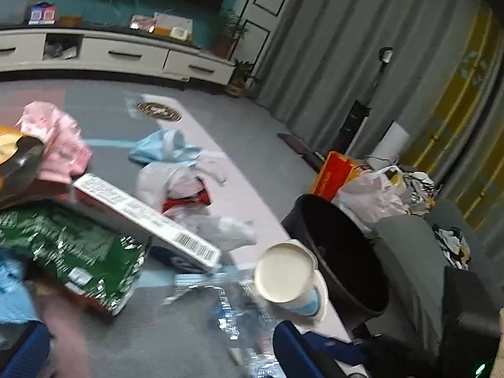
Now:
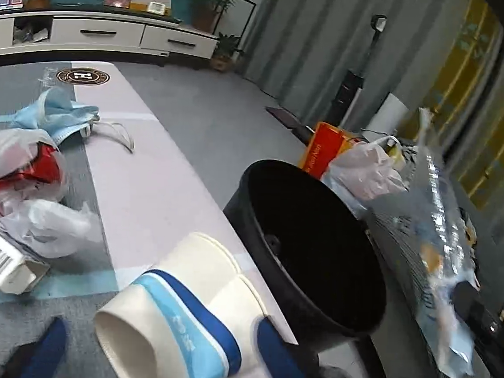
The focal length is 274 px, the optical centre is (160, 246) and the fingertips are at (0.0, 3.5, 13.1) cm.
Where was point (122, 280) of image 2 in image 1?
[245, 270]
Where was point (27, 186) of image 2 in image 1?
[194, 206]
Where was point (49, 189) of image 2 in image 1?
[204, 210]
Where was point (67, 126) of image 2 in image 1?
[182, 160]
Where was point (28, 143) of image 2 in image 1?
[193, 177]
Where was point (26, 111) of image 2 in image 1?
[147, 143]
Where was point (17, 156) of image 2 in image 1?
[189, 185]
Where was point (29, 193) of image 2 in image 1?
[196, 211]
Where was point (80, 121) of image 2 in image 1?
[189, 158]
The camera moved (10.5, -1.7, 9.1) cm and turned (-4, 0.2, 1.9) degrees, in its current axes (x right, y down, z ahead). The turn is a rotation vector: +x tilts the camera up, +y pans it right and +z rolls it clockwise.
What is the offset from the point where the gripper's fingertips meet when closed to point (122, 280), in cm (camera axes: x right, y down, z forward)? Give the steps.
In image 1: (245, 270)
Lens distortion: small
Without the rotation = (245, 270) rotated by (4, -0.2, -1.9) degrees = (244, 248)
Shift in x = 244 - 122 = 122 px
Pixels from centre = 244 - 160 = 84 px
Depth = (focal length × move right - pixels from centre × move ahead) / shift = (274 × 10.5 - 84 × 9.1) / 122 = (2877 - 764.4) / 122 = 2112.6 / 122 = 17.3 cm
Right of the camera = (x - centre x) × depth / focal length = (122 - 160) × 17.3 / 274 = -2.4 cm
Down from the camera = (y - centre y) × depth / focal length = (280 - 246) × 17.3 / 274 = 2.1 cm
From the fingertips = (right, down, depth) - fingertips = (-2.4, 2.1, 17.3) - (0.0, 3.5, 13.1) = (-2.4, -1.4, 4.2) cm
Between the fingers? no
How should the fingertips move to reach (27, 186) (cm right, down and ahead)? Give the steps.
In image 1: (194, 206)
Lens distortion: too large to triangulate
Estimated depth ≈ 14.0 cm
Right of the camera ≈ -7.6 cm
Down from the camera ≈ -3.4 cm
From the fingertips = (right, down, depth) - fingertips = (-7.6, -3.4, 14.0) - (0.0, 3.5, 13.1) = (-7.6, -6.9, 0.9) cm
Between the fingers? no
